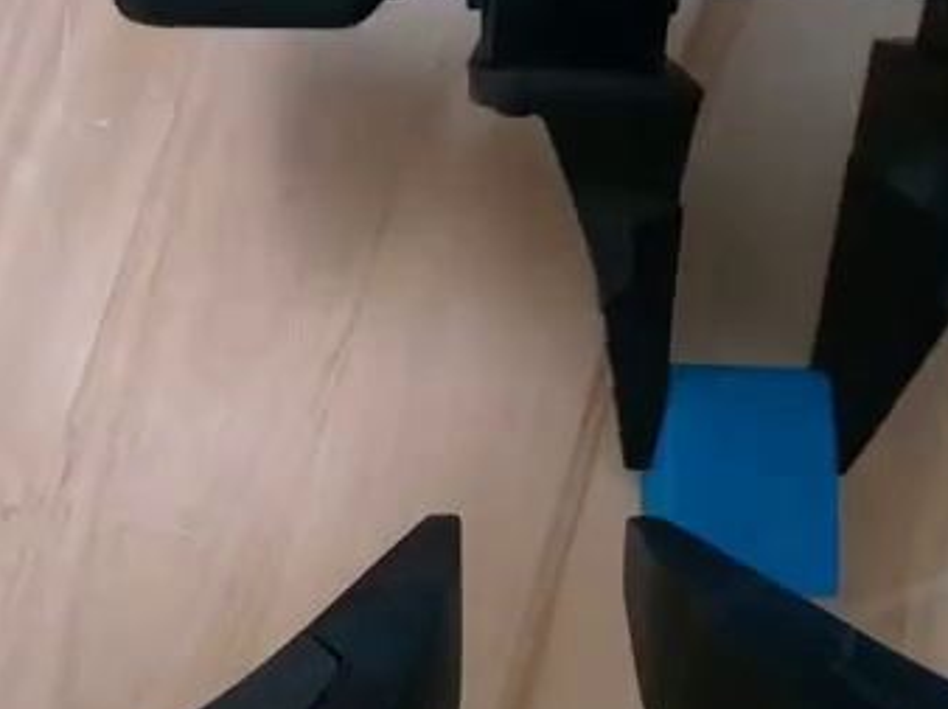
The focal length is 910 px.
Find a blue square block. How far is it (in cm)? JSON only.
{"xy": [739, 483], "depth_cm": 15.4}
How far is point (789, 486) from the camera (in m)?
0.154
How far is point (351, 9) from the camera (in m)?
0.110
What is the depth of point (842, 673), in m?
0.066
